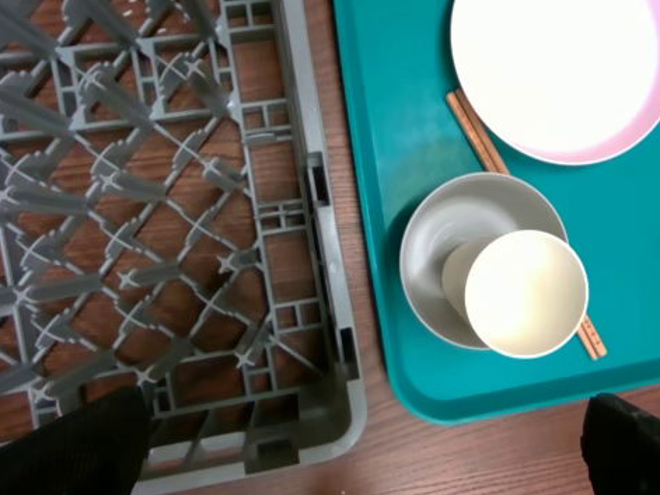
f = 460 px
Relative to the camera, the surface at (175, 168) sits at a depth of 12.7 inches.
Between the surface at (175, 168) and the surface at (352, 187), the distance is 4.9 inches.
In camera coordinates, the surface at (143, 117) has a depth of 12.3 inches.
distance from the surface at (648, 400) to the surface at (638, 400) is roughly 0.4 inches
